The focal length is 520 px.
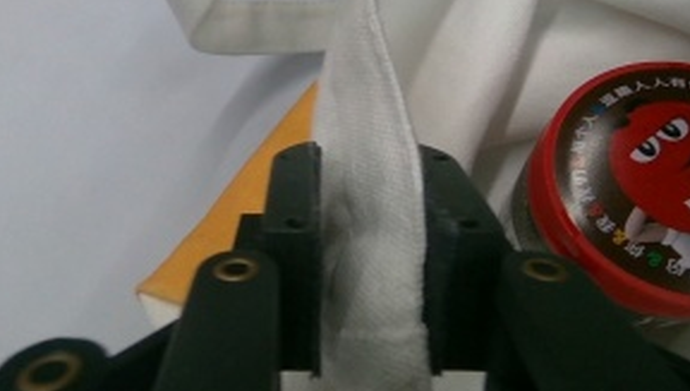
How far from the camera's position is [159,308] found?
153mm

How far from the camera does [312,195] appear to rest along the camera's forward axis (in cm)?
8.6

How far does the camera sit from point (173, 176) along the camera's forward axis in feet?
0.736

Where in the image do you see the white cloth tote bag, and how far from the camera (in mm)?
(540,3), 180 mm

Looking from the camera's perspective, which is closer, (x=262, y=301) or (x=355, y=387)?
(x=262, y=301)

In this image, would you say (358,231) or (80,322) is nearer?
(358,231)

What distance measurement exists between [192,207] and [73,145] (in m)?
0.071

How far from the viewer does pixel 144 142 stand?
0.231 m

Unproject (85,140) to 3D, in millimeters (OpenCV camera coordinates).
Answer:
(-122, -26, 235)

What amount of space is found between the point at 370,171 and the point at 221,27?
13.1cm

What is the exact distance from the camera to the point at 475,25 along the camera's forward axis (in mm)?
164

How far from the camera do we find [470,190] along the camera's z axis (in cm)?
9.0

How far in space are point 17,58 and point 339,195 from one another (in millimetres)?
241

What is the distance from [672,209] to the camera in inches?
4.95

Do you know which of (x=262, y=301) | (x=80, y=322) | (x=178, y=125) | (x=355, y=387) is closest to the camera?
(x=262, y=301)

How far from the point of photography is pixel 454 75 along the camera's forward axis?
0.163m

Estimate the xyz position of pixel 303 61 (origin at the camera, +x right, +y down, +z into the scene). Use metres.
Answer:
(-0.020, -0.063, 0.238)
